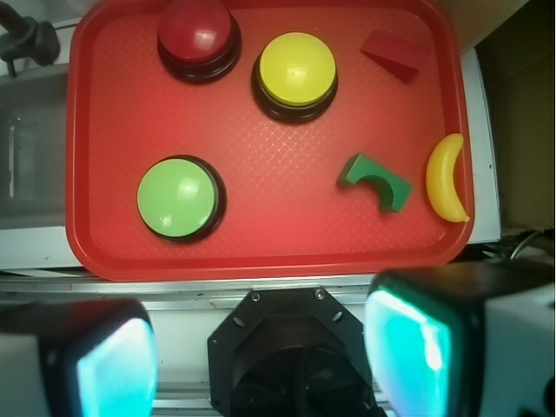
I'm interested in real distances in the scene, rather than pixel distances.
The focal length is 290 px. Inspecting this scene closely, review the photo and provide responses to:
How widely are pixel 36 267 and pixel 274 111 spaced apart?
0.305 m

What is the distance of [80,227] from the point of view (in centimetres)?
28.0

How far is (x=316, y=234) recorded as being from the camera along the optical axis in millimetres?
292

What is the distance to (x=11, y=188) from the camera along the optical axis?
30.1cm

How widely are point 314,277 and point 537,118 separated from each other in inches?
10.78

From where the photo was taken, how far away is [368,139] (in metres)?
0.295

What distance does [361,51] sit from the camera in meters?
0.292

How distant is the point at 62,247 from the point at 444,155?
1.345ft

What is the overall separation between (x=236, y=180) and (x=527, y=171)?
0.303 m

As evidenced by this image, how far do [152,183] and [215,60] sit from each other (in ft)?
0.442

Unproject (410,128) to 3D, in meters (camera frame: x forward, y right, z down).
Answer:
(0.295, 0.154, -0.089)

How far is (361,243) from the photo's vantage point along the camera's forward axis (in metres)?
0.294

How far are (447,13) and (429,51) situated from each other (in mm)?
57

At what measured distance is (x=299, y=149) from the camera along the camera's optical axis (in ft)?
0.963

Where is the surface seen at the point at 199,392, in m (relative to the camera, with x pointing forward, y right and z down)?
(0.292, -0.068, 0.189)

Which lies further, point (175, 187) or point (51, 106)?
point (51, 106)

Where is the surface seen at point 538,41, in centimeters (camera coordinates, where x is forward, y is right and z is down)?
(23.5, 26.6, -16.6)

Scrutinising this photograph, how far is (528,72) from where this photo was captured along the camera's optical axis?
0.254 m

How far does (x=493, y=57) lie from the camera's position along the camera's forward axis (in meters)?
0.291
